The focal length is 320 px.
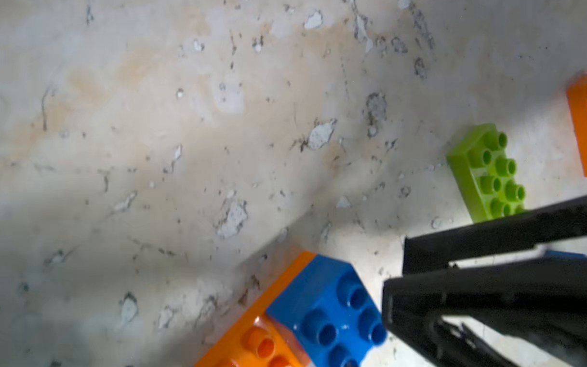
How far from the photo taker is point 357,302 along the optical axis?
12.1cm

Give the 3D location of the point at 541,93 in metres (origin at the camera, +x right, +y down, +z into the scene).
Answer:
(0.164, -0.055, 0.252)

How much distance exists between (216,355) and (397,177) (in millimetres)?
119

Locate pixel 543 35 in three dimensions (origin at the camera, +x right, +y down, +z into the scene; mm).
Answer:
(165, -92, 254)

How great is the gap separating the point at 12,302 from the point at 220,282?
68mm

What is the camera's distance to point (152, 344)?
10.7 centimetres

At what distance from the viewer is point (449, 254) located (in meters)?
0.122

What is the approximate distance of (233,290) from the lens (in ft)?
0.410

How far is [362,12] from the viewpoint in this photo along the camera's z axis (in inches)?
6.57

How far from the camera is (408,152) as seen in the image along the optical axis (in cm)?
18.0

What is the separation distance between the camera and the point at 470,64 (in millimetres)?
211

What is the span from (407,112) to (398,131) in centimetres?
1.2

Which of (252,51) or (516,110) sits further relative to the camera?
(516,110)

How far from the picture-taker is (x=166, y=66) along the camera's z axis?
11.5cm

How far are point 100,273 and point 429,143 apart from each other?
0.561 feet

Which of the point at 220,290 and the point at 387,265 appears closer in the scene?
the point at 220,290

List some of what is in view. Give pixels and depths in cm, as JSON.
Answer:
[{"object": "short brick", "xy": [329, 320], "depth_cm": 11.1}, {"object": "desk", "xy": [95, 112], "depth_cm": 10.1}]
